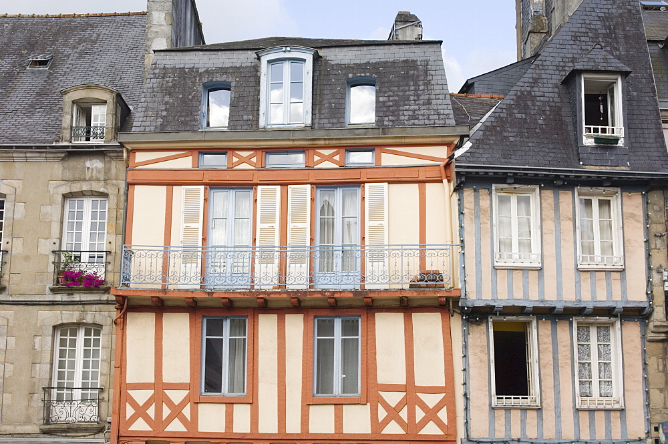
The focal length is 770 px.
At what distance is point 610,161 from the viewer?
41.8ft

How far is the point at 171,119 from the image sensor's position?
43.7ft

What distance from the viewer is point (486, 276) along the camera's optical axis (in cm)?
1220

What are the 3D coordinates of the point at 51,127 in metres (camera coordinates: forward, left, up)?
(13.95, 5.12, 1.72)

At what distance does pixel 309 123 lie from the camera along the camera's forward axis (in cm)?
1312

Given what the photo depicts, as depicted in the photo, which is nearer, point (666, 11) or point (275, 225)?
point (275, 225)

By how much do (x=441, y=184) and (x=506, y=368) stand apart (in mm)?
3154

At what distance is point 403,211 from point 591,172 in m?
3.08

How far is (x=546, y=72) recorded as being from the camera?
44.2 ft

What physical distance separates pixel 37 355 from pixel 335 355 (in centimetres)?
496

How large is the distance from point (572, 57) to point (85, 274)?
924 cm

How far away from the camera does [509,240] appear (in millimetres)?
12500

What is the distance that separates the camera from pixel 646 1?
1684 cm

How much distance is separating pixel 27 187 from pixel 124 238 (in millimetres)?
2024

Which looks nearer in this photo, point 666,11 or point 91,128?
point 91,128

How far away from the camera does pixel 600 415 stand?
1197cm

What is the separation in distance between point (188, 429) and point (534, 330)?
5.72 metres

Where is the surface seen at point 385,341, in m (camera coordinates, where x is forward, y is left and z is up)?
(12.29, -0.82, -1.91)

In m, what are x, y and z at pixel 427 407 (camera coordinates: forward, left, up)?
(12.01, -1.46, -2.89)

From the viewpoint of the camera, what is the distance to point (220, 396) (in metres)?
12.3
